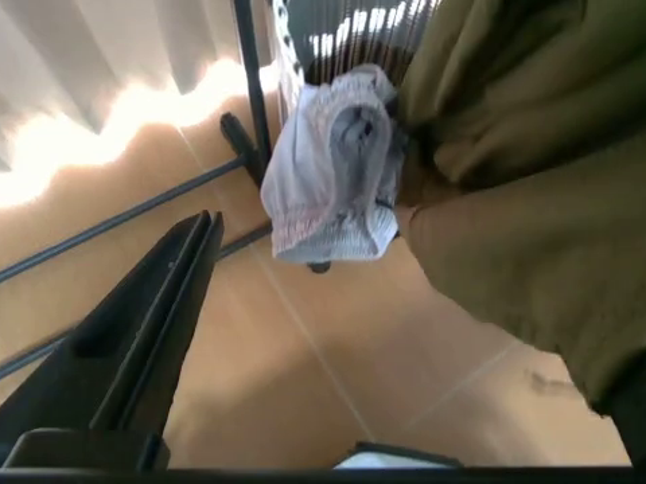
Q: Depth estimate for pixel [252, 278], please.
A: about 31.9 in
Q: does pixel [469, 347] exceed 50 in in distance from the camera
A: no
Q: So how far away from us is pixel [22, 98] in this picture?
A: about 28.6 in
Q: Find the depth of pixel [66, 214].
A: about 33.3 in
Q: Looking at this photo, what's the depth of pixel [70, 205]?
A: about 33.6 in
Q: how far away is pixel [233, 124] from the camera in this shot
A: about 36.5 in
